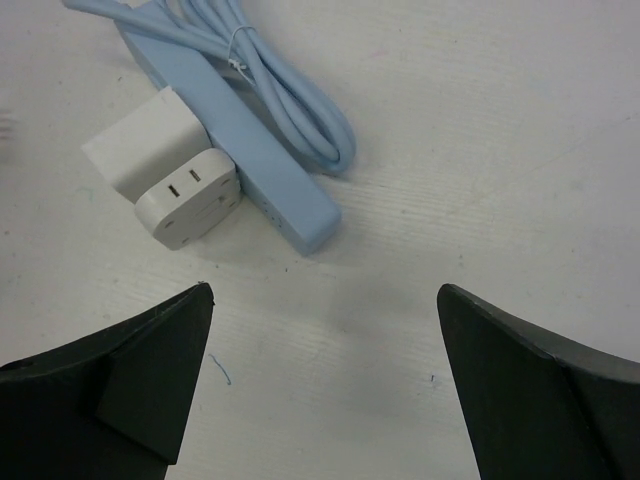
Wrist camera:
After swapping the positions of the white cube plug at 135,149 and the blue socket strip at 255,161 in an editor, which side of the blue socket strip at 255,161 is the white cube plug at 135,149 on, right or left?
Right.
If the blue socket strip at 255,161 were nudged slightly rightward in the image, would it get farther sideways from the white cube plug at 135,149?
Yes.
